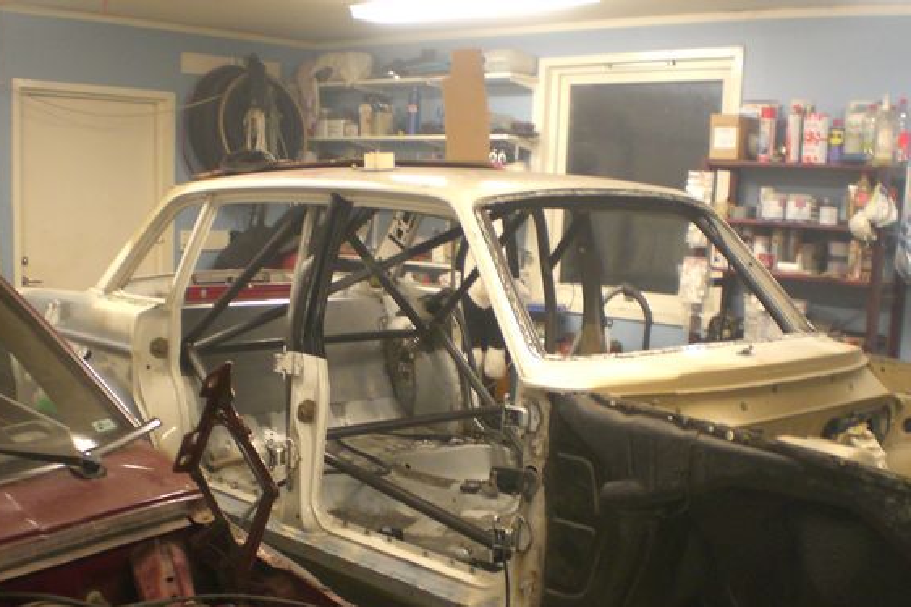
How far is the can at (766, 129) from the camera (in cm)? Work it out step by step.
Edge pixels: (768, 104), (765, 162)
Actual span ≈ 25.5 cm
Span in the image = sqrt((768 - 765)^2 + (162 - 104)^2) = 58 px
Focal length ≈ 1140 px
Depth = focal length * actual span / span in the image = 1140 * 25.5 / 58 = 501.2 cm
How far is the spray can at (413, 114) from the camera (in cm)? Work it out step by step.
Edge pixels: (414, 88), (413, 134)
Actual span ≈ 27.0 cm
Span in the image = sqrt((414 - 413)^2 + (134 - 88)^2) = 46 px
Depth = focal length * actual span / span in the image = 1140 * 27.0 / 46 = 669.1 cm
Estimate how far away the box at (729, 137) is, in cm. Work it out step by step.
Edge pixels: (708, 135), (755, 135)
Actual span ≈ 21.3 cm
Span in the image = 755 - 708 = 47 px
Depth = focal length * actual span / span in the image = 1140 * 21.3 / 47 = 516.6 cm
